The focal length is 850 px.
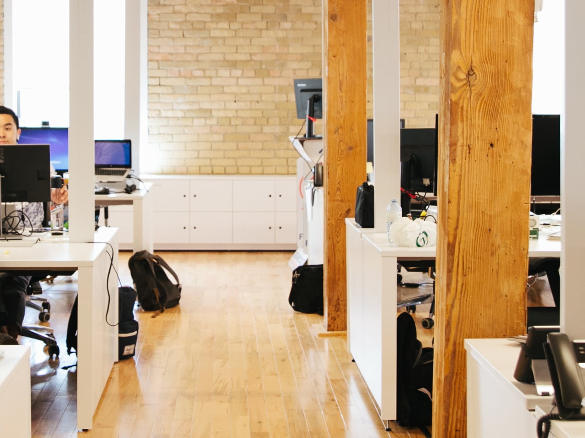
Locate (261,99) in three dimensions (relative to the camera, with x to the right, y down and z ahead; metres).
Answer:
(-0.34, -1.28, 9.14)

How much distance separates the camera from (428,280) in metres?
7.13

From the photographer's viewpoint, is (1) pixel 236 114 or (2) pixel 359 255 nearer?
(2) pixel 359 255

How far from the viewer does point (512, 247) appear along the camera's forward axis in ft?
8.31

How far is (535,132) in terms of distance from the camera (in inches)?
183

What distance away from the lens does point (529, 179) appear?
8.39ft

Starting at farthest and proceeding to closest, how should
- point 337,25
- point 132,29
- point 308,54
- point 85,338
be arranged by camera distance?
point 308,54 > point 132,29 > point 337,25 > point 85,338

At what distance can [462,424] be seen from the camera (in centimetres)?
266

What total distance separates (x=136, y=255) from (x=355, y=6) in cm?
230

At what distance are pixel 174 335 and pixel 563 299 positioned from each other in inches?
137

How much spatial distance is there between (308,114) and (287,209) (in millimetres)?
2149

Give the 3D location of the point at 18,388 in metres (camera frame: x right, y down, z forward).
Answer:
(-0.66, 0.41, 2.01)

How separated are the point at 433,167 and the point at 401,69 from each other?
151 inches

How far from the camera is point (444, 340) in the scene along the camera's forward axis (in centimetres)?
258

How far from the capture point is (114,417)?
11.8ft

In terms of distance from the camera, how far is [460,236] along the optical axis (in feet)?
8.28

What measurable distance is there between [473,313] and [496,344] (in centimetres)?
22

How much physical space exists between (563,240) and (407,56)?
7.34 meters

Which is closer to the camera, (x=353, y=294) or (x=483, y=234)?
(x=483, y=234)

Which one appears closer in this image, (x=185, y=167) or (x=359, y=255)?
(x=359, y=255)

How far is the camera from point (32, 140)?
674cm

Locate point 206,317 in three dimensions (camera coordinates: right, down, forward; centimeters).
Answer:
(-58, 67, 574)

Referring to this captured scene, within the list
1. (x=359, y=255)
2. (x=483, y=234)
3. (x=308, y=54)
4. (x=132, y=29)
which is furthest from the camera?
(x=308, y=54)
